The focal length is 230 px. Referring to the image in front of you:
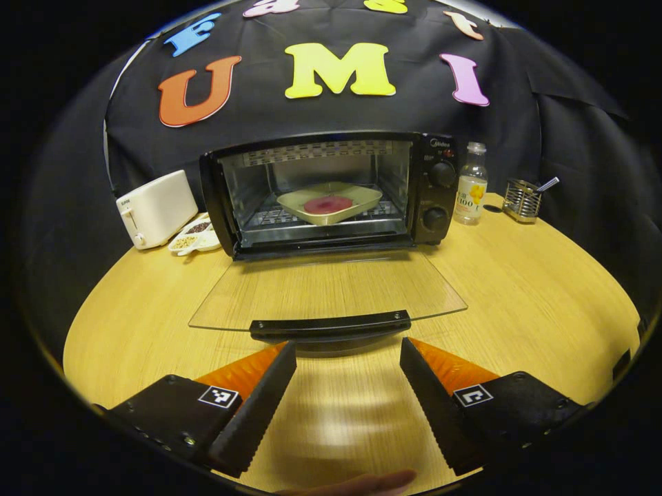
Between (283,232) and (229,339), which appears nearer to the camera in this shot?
(229,339)

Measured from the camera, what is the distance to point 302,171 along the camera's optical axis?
484mm

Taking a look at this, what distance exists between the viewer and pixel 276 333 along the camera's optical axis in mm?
172

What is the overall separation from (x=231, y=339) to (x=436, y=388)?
209 millimetres

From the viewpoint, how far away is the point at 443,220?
0.885 ft

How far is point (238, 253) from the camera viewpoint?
31.6cm

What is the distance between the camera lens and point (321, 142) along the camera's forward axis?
0.735 feet

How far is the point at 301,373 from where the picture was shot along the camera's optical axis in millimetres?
168

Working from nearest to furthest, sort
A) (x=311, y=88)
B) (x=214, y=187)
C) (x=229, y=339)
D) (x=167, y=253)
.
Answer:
(x=229, y=339)
(x=214, y=187)
(x=167, y=253)
(x=311, y=88)

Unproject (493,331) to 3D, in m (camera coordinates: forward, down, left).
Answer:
(0.171, 0.102, -0.171)

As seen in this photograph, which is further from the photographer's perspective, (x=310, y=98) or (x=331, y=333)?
(x=310, y=98)

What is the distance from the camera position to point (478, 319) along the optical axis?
0.625 ft

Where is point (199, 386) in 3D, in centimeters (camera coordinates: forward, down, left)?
(6.8, 7.0, 6.2)

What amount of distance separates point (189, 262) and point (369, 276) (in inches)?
12.74

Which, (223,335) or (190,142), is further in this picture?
(190,142)

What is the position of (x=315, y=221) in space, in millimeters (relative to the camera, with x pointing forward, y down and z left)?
(316, -43, 23)

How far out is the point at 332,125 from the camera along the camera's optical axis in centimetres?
53.3

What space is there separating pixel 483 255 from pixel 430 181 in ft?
0.54

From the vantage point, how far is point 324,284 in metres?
0.27

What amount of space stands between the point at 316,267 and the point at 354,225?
3.46 inches

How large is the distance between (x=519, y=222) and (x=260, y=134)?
0.73 metres

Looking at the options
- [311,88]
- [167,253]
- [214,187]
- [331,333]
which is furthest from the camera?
[311,88]

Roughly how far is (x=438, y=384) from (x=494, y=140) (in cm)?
84.1
